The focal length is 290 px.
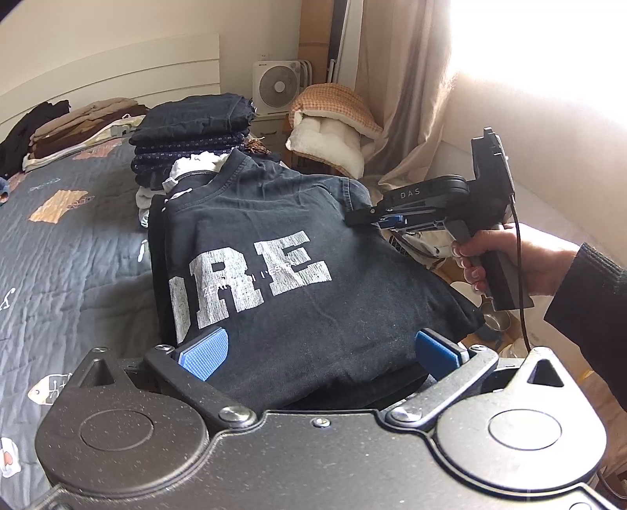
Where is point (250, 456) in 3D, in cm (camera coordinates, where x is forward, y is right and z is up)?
(5.0, -1.5, -4.1)

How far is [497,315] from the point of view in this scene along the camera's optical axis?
44.78 inches

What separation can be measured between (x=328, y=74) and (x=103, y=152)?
1.514 meters

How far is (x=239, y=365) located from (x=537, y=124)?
115.8cm

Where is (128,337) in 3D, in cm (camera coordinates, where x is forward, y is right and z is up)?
(37.8, -30.9, -12.5)

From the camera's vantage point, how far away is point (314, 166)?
1.431 meters

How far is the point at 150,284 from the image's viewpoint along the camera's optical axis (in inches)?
18.27

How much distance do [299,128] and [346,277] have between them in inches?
45.52

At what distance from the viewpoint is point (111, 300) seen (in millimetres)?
429

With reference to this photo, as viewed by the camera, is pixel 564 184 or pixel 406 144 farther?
pixel 406 144

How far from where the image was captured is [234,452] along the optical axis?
5.0 centimetres

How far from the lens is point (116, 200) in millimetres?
692

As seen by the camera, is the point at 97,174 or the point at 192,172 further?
the point at 97,174

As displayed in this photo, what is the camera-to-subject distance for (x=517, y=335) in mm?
975

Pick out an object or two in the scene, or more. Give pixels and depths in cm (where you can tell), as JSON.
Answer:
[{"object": "grey quilted bedspread", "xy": [71, 243]}, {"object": "white fan", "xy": [278, 86], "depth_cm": 172.4}, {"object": "dark T-shirt", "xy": [282, 283], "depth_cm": 27.4}, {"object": "curtain", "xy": [408, 98], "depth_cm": 117.9}]

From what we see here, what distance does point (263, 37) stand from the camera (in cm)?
163.6

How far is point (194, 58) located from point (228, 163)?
179.6 centimetres

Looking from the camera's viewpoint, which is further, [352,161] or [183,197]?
[352,161]
